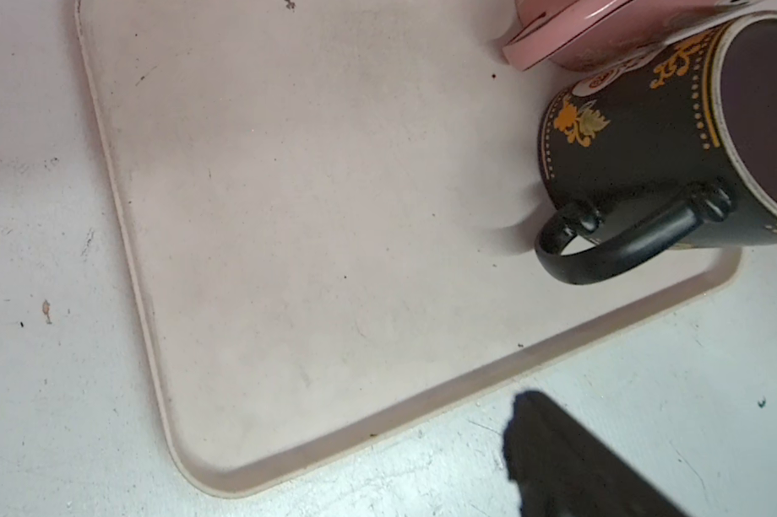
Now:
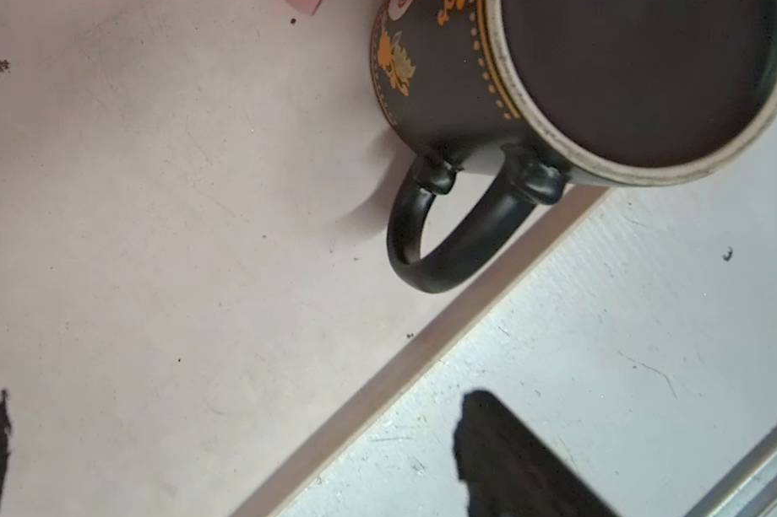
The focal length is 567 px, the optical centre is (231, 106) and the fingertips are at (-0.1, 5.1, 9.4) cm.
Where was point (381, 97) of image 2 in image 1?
[545, 154]
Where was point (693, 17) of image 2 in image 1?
out of view
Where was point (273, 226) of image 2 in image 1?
[441, 210]
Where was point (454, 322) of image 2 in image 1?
[557, 349]
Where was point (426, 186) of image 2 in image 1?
[573, 224]
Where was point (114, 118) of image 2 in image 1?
[353, 77]
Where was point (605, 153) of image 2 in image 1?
[771, 195]
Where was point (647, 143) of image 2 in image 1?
out of view
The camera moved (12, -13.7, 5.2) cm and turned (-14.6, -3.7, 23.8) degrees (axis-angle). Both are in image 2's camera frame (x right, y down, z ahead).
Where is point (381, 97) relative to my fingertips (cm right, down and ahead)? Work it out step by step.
Match in image 1: (545, 154)
Lens distortion: small
With the camera's turn undone = (545, 154) rotated by (14.6, 3.7, -23.8) degrees = (569, -139)
Parallax in y = -139 − 97 = -236 px
Pixels from centre = -139 − 106 = -245 px
Depth = (focal length × move down − pixels from centre × move ahead) ÷ parallax = (567 × (-13.7) − (-245) × 5.2) ÷ (-236) = (-7767.9 − (-1274)) ÷ (-236) = -6493.9 ÷ (-236) = 27.5 cm
Right of the camera = (x − centre x) × depth ÷ focal length = (381 − 231) × 27.5 ÷ 567 = 7.3 cm
Down from the camera = (y − centre y) × depth ÷ focal length = (97 − 106) × 27.5 ÷ 567 = -0.4 cm
From the fingertips = (right, down, depth) − fingertips = (7.3, -0.4, 27.5) − (-0.1, 5.1, 9.4) = (7.4, -5.5, 18.1) cm
If I closed now, would that point be between the fingertips? no
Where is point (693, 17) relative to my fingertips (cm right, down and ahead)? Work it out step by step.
Match in image 1: out of view, so can't triangulate
Estimated depth ≈ 17.5 cm
Right of the camera ≈ 14.3 cm
Down from the camera ≈ -2.6 cm
From the fingertips = (right, down, depth) − fingertips = (14.3, -2.6, 17.5) − (-0.1, 5.1, 9.4) = (14.4, -7.7, 8.1) cm
If I closed now, would that point be between the fingertips? no
